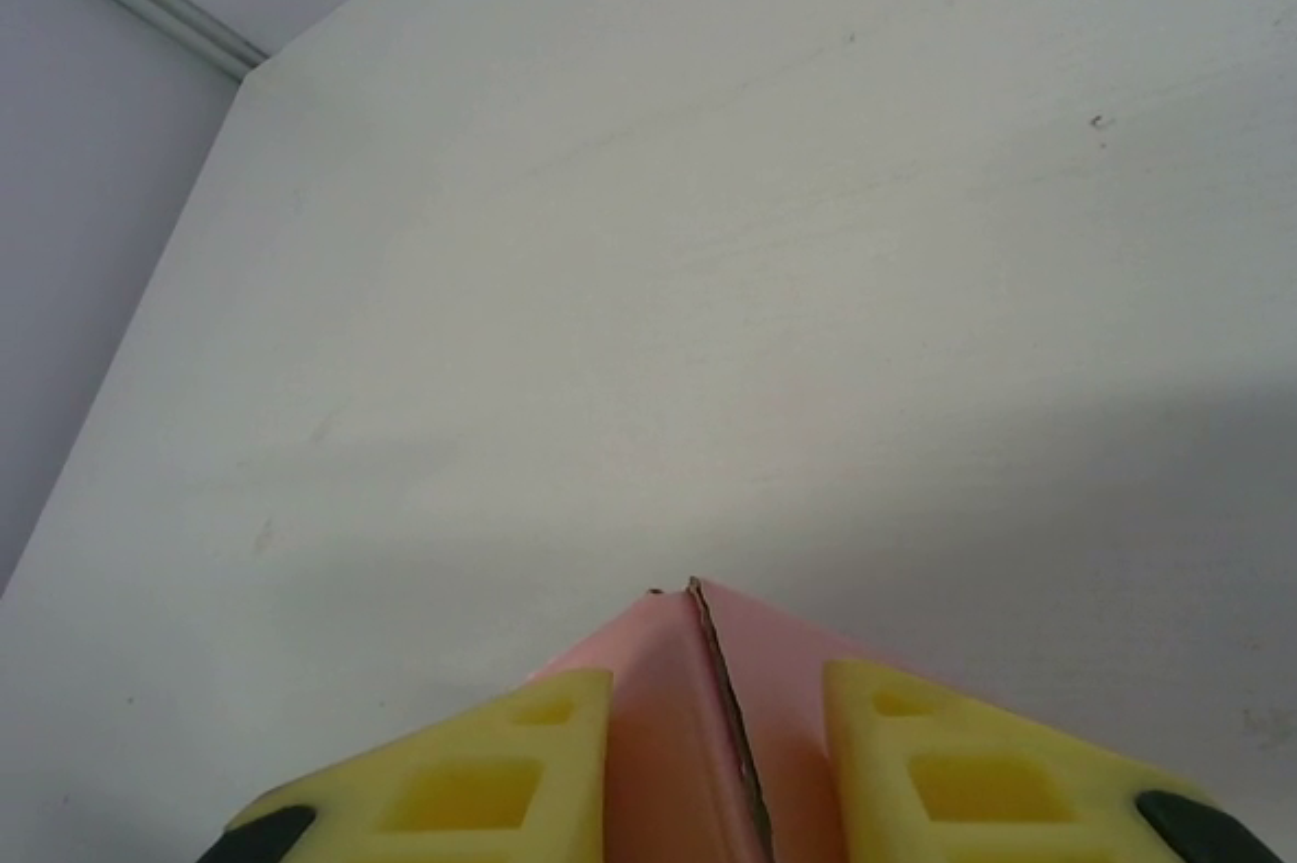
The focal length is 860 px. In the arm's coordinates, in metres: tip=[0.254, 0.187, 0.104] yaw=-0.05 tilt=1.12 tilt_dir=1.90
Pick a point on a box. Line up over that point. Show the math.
Box: at (680, 748)
Spot straight below the gripper: (715, 699)
Error right in the picture ≈ 0.001 m
Error up in the picture ≈ -0.005 m
Picture right, in the arm's axes = (cos(yaw), sin(yaw)) = (cos(-0.05), sin(-0.05)) = (0.999, -0.050)
Picture up, in the arm's axes = (-sin(yaw), cos(yaw)) = (0.050, 0.999)
Move = error right × picture right + error up × picture up = 0.001 × (0.999, -0.050) + (-0.005) × (0.050, 0.999) = (0.001, -0.005) m
New position = tip + move = (0.254, 0.187) + (0.001, -0.005) = (0.255, 0.182) m
Distance to move = √(0.001² + (-0.005)²) = 0.005 m
Lined up already (within 0.02 m)? 0.005 < 0.02, so yes
